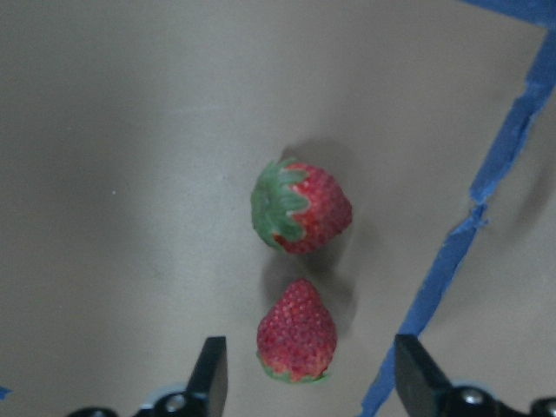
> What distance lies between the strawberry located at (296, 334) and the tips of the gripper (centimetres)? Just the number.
1.7
